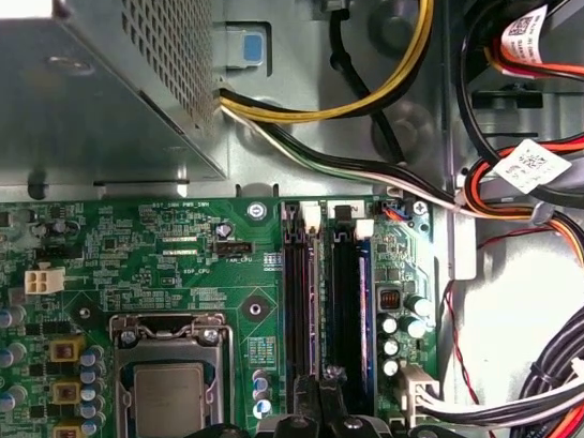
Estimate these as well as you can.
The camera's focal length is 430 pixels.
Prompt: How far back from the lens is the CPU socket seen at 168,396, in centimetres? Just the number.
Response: 18.0

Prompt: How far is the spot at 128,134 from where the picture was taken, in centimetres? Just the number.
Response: 10.4

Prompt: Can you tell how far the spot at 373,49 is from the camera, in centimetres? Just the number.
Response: 20.4

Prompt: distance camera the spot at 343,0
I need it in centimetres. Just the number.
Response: 19.8

